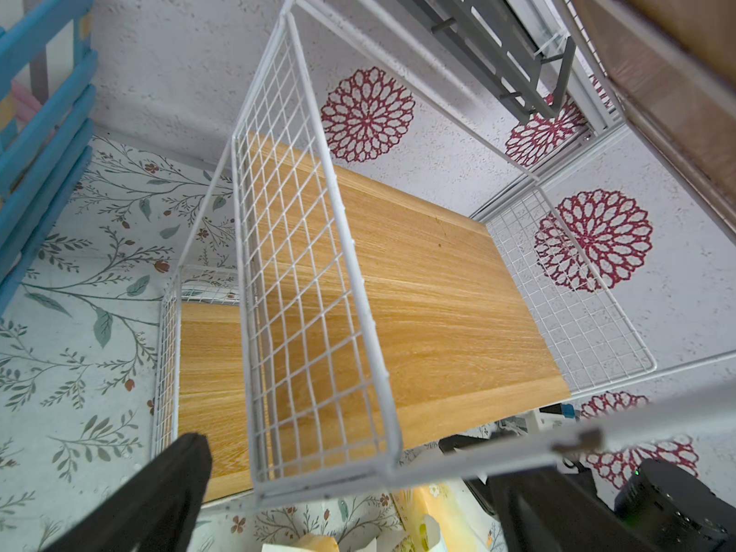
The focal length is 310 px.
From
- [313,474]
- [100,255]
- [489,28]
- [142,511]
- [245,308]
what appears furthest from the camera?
[489,28]

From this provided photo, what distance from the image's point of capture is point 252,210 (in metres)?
0.17

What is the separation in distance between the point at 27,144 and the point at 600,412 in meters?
0.95

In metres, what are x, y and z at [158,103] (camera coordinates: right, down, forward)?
(-0.296, -0.229, 0.422)

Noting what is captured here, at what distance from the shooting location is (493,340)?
0.26m

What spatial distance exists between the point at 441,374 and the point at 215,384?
0.24 metres

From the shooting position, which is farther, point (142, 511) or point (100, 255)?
point (100, 255)

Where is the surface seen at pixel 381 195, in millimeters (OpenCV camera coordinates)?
(10, -63, 257)

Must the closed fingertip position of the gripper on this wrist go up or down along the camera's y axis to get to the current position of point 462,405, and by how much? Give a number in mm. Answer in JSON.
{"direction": "down", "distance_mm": 26}

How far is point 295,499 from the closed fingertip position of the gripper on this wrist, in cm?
2.4

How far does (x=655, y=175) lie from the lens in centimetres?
62.7

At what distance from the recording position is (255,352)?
136mm

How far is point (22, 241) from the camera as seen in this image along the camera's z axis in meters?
0.26

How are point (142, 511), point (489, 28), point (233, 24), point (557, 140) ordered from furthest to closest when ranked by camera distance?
point (557, 140), point (489, 28), point (233, 24), point (142, 511)

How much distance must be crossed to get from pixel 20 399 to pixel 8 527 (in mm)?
88

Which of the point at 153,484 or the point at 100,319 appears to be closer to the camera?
the point at 153,484

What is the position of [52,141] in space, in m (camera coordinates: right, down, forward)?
(-0.283, -0.113, 0.264)

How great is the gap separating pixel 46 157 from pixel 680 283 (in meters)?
0.93

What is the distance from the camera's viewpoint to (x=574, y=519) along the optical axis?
6.5 cm

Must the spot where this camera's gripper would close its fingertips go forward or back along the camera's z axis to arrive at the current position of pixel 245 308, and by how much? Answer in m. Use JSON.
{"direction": "forward", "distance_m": 0.050}

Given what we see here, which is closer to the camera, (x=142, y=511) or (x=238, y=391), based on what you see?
(x=142, y=511)

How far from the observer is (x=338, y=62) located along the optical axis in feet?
1.47

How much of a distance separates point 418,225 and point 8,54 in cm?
28.2

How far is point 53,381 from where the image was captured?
0.26 meters

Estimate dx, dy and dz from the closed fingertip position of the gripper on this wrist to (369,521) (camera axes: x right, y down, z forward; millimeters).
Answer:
(5, 236, 289)

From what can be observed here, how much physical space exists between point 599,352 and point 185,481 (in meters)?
0.82

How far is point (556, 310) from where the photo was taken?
764 mm
